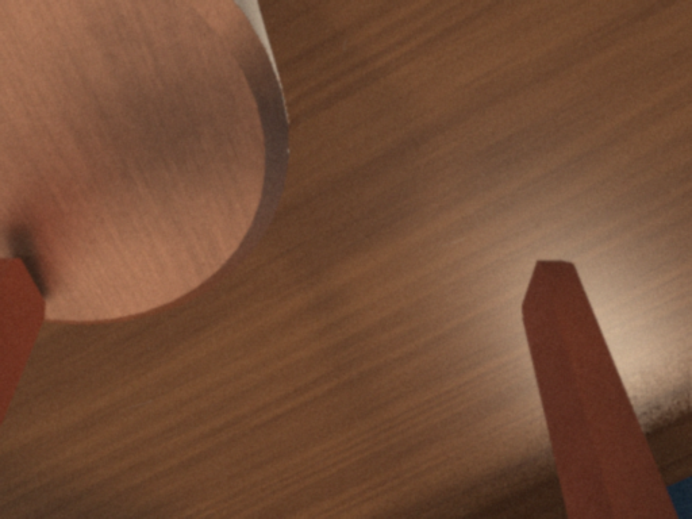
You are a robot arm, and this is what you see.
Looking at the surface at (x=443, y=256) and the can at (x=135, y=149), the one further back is the surface at (x=443, y=256).
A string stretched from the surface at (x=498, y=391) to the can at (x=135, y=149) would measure 262 millimetres.
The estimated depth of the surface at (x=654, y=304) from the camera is 301 millimetres.
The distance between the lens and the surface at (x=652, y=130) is 247 millimetres.
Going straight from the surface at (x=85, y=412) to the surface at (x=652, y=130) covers 265 millimetres.
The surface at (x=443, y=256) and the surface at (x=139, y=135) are 188 millimetres apart.
